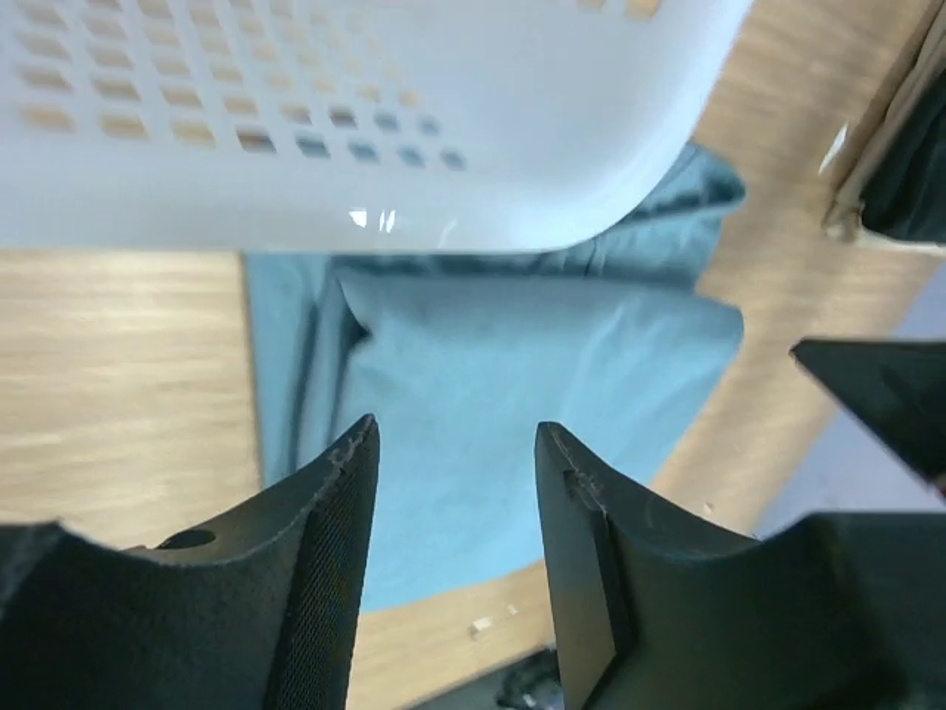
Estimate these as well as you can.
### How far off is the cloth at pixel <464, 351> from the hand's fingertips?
Roughly 91 mm.

